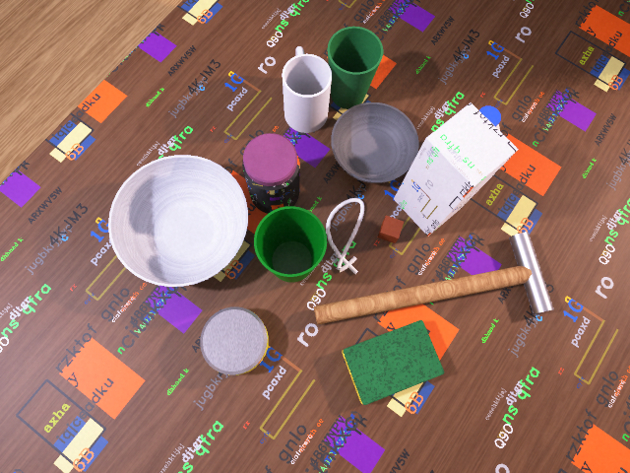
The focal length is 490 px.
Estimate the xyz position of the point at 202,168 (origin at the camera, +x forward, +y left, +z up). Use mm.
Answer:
(672, 155, 93)

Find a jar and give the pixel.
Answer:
(272, 171)

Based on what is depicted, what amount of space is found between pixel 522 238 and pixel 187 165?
473 mm

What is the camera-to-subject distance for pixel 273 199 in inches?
24.99

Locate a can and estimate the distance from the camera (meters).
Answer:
[233, 341], 0.616 meters

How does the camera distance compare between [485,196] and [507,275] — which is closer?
[507,275]

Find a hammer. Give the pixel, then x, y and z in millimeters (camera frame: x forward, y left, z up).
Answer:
[452, 288], at (653, -184, -69)

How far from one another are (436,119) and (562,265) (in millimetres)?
281

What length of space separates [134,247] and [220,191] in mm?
138

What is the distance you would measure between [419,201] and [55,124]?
1.54 metres

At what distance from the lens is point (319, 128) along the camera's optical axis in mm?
738

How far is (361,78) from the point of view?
65.7 centimetres

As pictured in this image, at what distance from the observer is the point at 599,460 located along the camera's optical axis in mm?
623

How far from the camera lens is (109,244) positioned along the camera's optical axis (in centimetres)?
68.1

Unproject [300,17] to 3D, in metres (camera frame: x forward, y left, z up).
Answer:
(0.794, 0.023, 0.357)

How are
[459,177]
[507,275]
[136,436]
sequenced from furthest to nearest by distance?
[507,275] → [136,436] → [459,177]

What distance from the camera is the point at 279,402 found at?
63.0cm

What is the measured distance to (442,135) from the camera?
1.734ft

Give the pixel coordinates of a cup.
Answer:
[290,242]

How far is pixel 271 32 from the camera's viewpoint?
2.573 feet

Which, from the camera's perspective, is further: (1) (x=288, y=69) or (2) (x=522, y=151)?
(2) (x=522, y=151)
